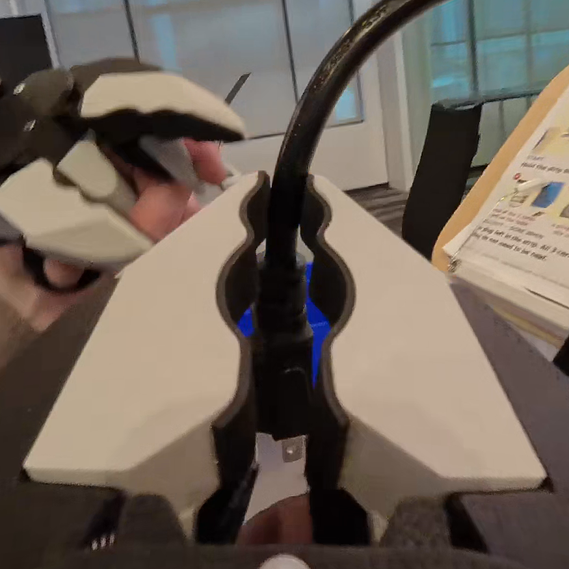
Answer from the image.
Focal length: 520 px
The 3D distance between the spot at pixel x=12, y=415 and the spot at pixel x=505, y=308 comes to 32.0 cm.
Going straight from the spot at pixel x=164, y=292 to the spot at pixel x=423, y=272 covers 4.7 cm.
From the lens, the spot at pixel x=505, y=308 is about 33.9 cm away.
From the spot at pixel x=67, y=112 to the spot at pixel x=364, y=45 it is 16.5 cm.
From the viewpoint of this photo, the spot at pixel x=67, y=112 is 23.0 cm away.
